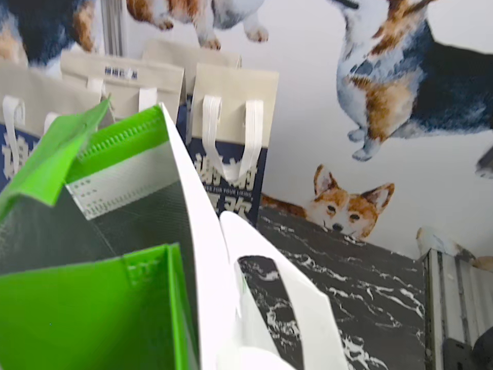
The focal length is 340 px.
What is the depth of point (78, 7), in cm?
66.2
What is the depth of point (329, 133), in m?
0.657
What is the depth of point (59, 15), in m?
0.630
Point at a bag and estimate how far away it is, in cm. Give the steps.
Pixel: (234, 93)
Endpoints: (191, 139), (266, 148)
Span in the image = √((266 − 191)² + (148 − 139)²) = 76 px
True span ≈ 11.5 cm
Depth = focal length × true span ÷ span in the image = 340 × 11.5 ÷ 76 = 51.4 cm
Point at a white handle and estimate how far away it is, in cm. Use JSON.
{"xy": [234, 172], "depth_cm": 52.9}
